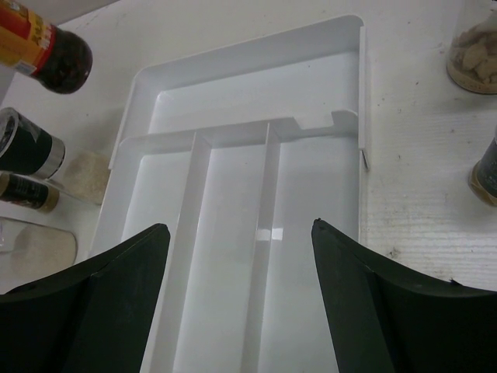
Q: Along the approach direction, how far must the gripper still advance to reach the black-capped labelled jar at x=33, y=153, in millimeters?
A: 135
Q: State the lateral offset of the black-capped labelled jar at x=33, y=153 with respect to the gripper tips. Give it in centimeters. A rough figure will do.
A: left 20
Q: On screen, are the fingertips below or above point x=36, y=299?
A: above
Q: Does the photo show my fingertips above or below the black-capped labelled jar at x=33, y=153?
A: below
